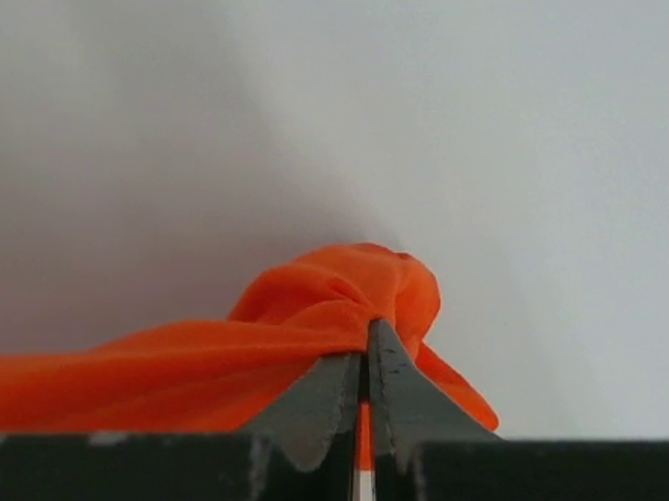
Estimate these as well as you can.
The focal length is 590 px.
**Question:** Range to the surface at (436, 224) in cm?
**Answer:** 32.7

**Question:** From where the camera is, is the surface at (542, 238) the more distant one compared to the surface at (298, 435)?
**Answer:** Yes.

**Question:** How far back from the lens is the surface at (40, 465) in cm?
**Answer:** 3.4

